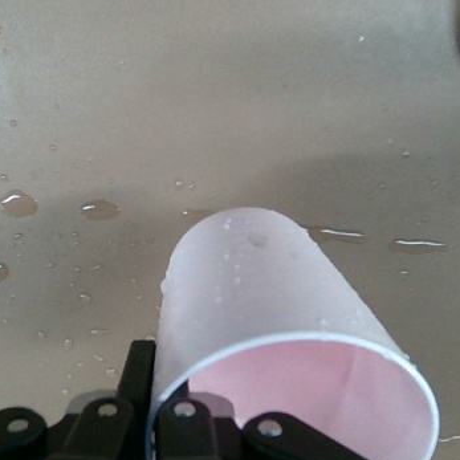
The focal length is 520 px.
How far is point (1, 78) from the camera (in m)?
0.280
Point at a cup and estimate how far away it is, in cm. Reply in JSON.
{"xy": [264, 329], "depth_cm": 12.2}
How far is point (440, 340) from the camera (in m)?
0.335
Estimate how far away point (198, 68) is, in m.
0.285
